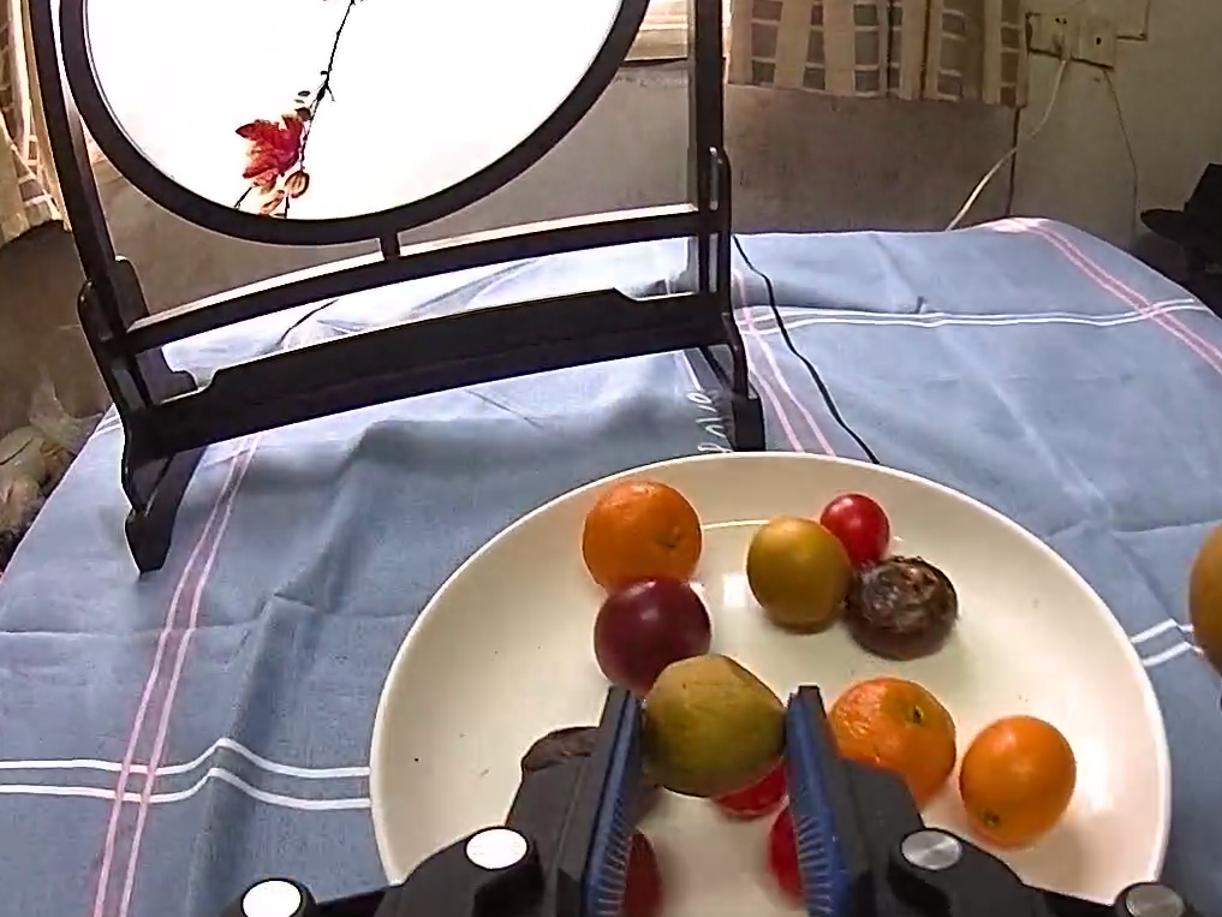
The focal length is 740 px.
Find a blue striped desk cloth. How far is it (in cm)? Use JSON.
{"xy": [145, 700], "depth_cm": 24.3}
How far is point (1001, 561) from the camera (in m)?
0.278
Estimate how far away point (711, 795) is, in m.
0.121
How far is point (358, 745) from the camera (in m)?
0.243
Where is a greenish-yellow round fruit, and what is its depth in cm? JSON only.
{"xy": [713, 727], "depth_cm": 11.7}
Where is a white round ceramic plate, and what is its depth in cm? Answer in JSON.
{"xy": [1071, 627], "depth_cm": 25.0}
